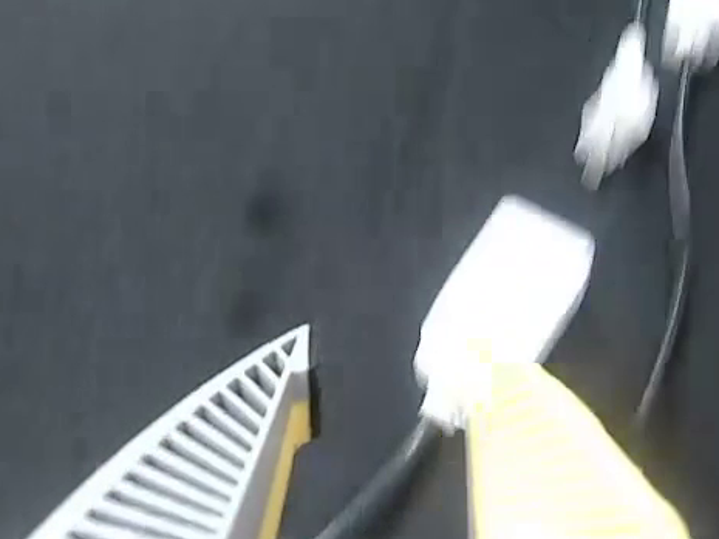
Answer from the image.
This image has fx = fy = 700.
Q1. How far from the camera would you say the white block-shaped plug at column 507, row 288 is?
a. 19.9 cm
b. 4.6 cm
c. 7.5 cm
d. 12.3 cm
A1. a. 19.9 cm

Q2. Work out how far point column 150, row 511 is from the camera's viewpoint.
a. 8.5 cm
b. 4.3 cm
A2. a. 8.5 cm

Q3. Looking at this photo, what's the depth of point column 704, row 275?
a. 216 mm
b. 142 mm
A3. a. 216 mm

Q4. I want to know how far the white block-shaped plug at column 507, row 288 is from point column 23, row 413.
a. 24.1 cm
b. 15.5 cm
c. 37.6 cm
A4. b. 15.5 cm

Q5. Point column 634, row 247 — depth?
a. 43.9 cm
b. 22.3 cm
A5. b. 22.3 cm

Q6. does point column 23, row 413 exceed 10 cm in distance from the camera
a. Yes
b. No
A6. a. Yes

